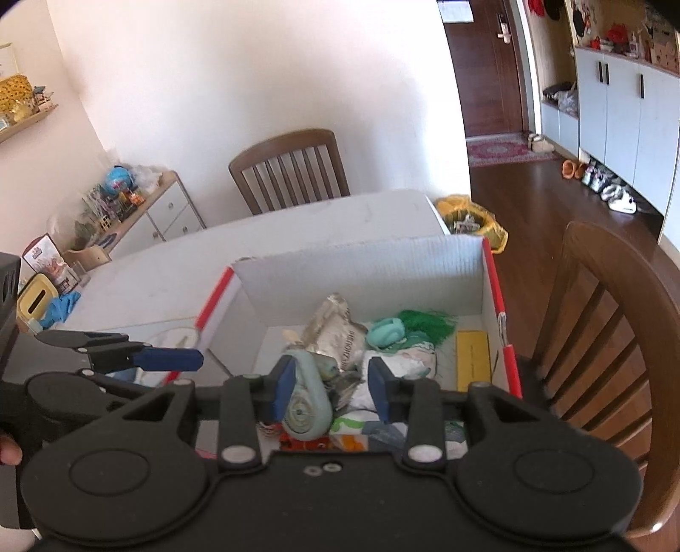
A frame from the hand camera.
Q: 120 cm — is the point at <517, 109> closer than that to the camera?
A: No.
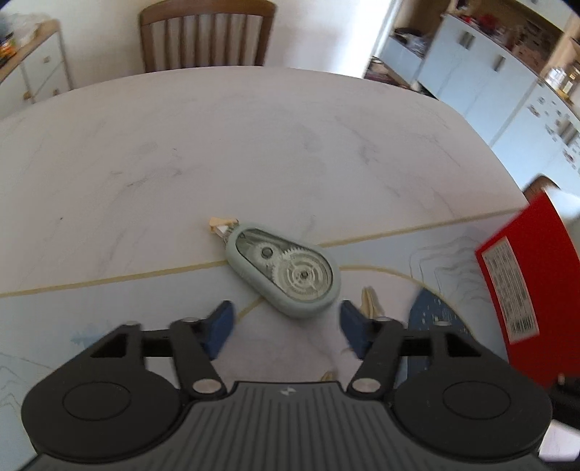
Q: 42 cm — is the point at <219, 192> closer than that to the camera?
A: Yes.
